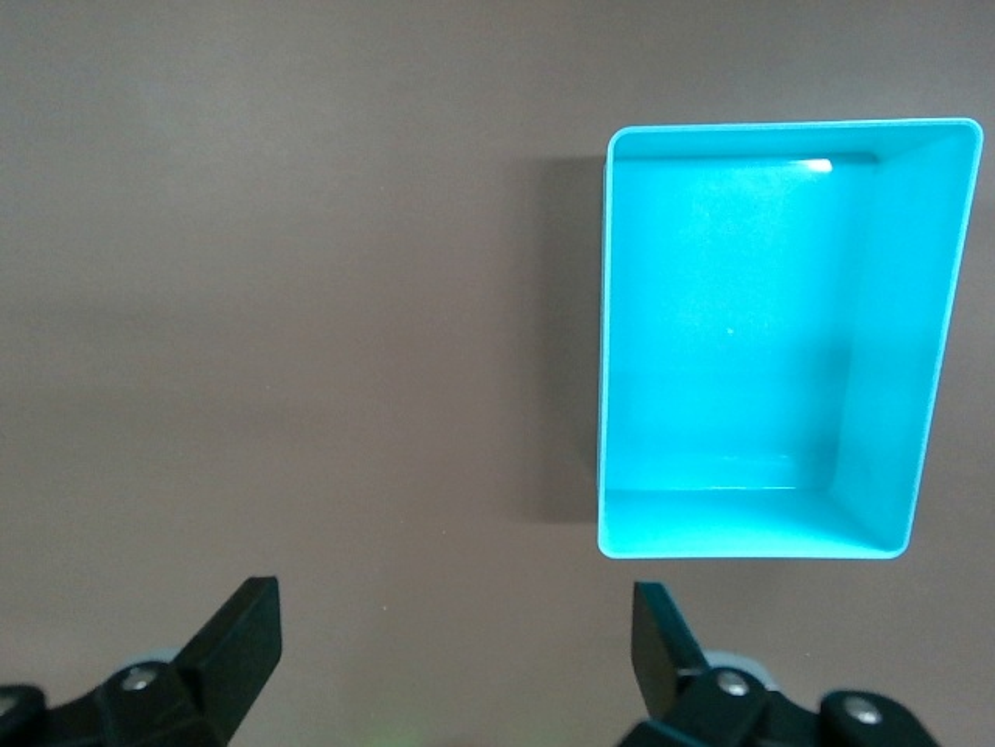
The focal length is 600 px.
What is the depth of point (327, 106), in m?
0.491
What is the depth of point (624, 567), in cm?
59.1
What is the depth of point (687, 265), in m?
0.509
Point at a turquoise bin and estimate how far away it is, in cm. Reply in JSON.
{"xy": [782, 257], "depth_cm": 50.4}
